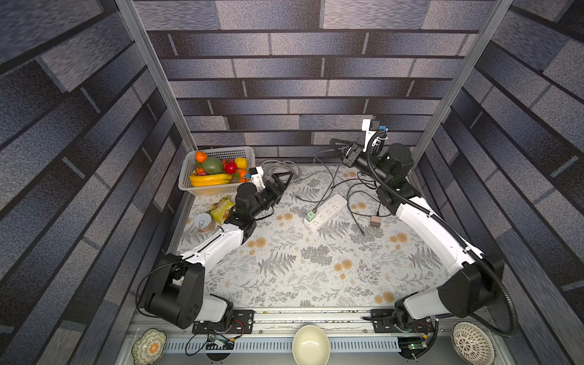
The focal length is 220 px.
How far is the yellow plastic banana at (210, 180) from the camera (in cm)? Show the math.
Endpoints: (190, 180), (231, 180)
Physical span ≈ 19.6 cm
Apparent span = 231 - 190 = 41 px
Depth = focal length * physical span / apparent span = 220 * 19.6 / 41 = 105.2 cm
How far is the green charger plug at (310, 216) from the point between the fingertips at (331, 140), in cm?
38.3
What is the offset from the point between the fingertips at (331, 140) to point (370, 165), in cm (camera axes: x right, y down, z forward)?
9.7, 8.2, -6.4
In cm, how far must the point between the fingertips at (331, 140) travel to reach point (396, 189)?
23.5
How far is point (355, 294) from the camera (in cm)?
81.4
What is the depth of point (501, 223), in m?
0.72
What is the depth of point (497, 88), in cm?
74.1
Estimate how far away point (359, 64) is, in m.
0.88
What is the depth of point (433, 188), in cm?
108.6
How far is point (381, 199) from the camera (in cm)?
58.6
